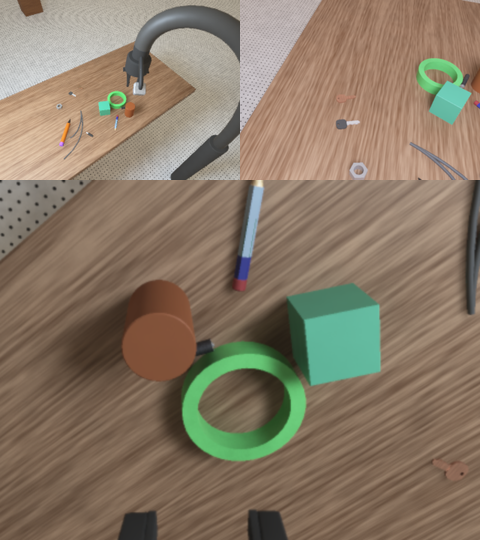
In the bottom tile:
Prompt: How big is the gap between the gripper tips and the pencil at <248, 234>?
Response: About 25.0 cm

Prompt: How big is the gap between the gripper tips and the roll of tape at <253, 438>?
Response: About 28.6 cm

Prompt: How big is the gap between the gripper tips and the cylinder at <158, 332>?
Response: About 18.1 cm

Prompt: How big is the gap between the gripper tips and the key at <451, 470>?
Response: About 40.8 cm

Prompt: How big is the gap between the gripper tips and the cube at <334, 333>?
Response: About 22.9 cm

